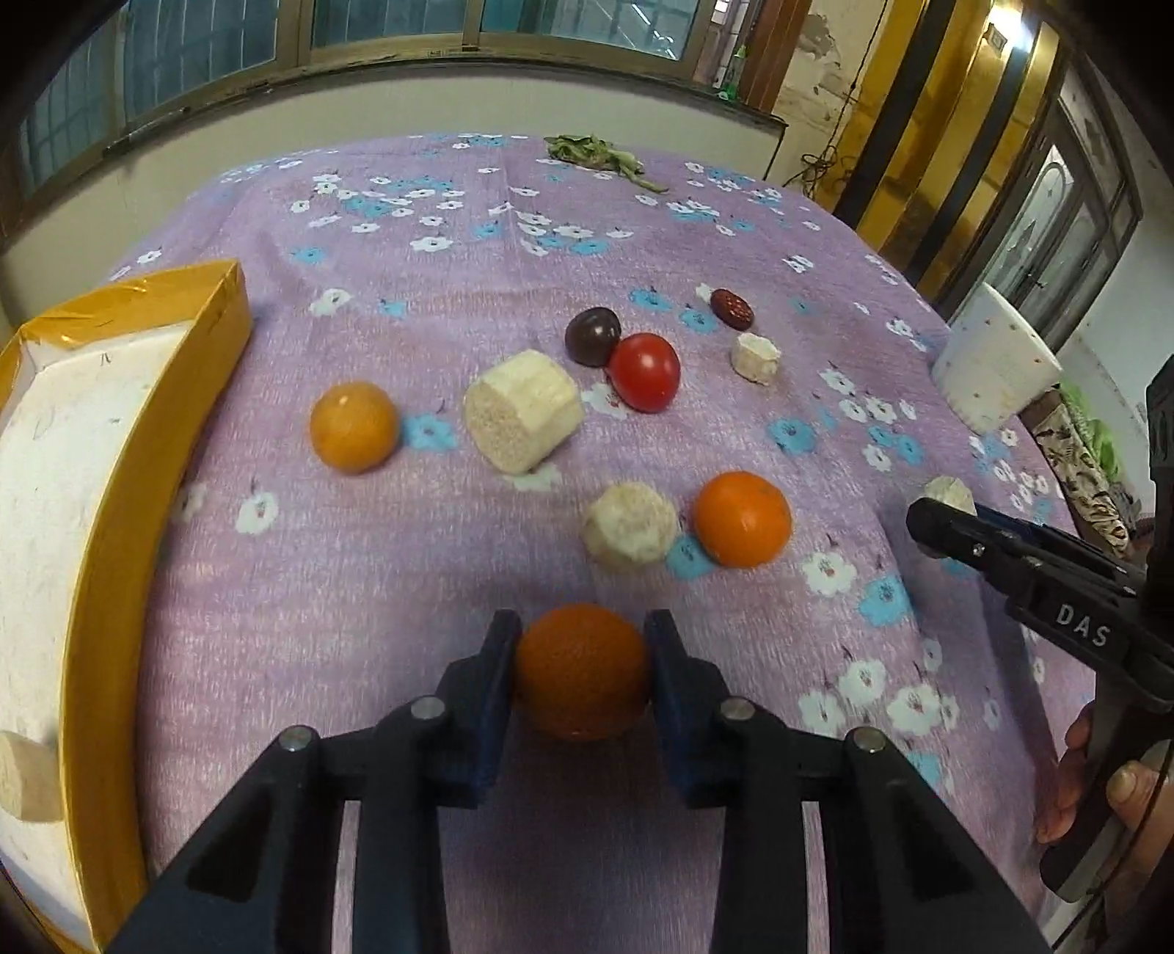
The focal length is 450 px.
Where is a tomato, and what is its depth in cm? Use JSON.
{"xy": [646, 365], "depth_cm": 16.9}
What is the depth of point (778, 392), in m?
0.21
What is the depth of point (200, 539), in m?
0.12
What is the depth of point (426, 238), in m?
0.24
